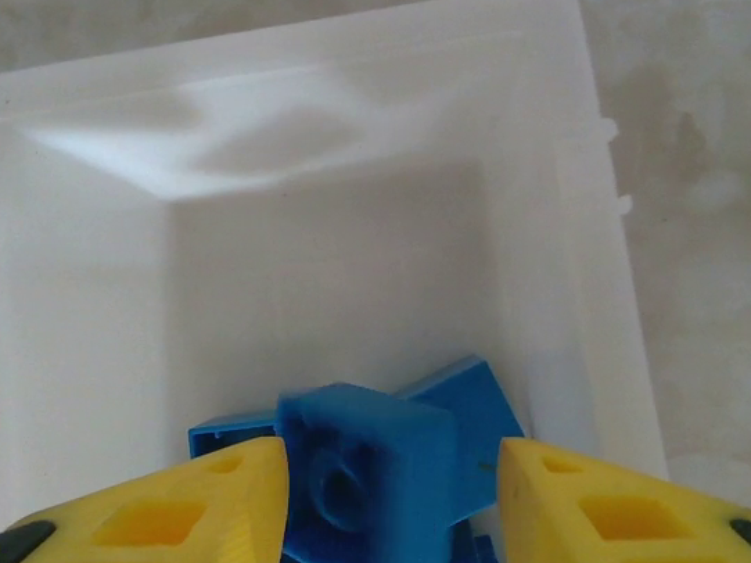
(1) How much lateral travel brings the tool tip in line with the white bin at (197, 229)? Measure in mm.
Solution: Left: 62mm.
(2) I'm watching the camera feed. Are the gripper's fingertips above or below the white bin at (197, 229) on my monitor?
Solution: Below.
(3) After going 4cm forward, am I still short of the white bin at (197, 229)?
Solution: Yes.
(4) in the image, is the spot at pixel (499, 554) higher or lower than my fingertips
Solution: Lower.
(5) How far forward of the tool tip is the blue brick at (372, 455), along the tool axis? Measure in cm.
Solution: About 1.3cm.
